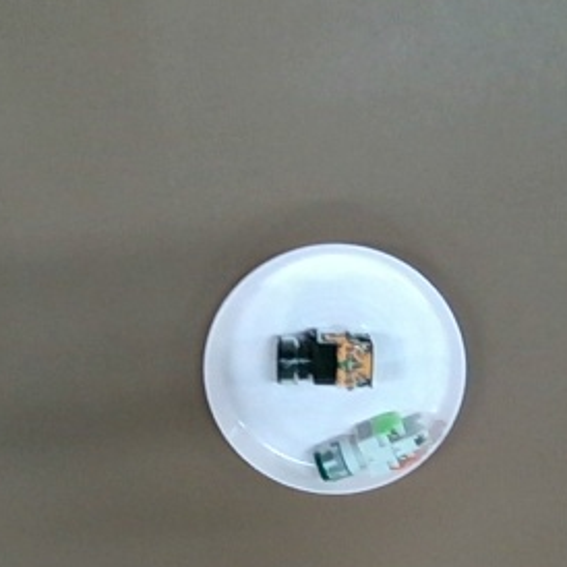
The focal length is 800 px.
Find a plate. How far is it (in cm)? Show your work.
Position in the image: (327, 286)
Edges: (203, 369), (464, 369)
Span in the image = 464 − 203 = 261 px
Physical span ≈ 18.5 cm
Distance from the camera = focal length × physical span / span in the image = 800 × 18.5 / 261 = 56.7 cm
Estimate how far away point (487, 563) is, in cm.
62.5
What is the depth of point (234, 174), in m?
0.543
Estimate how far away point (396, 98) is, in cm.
52.9
